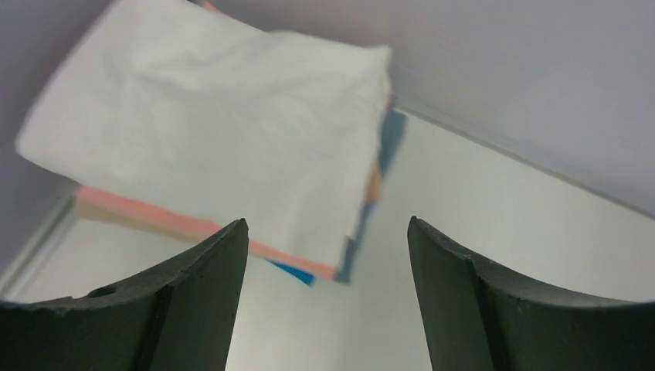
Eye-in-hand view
Depth reading at the folded white t-shirt seen at (224,131) (inches)? Reply in plain English.
=> 11.5in from the camera.
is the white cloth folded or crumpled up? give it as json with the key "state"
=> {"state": "folded"}
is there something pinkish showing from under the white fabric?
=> yes, there is
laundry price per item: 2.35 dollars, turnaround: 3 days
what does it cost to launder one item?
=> it costs 2.35 dollars per item.
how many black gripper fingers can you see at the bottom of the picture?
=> there are two black gripper fingers.
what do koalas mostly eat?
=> koalas mostly eat eucalyptus leaves.
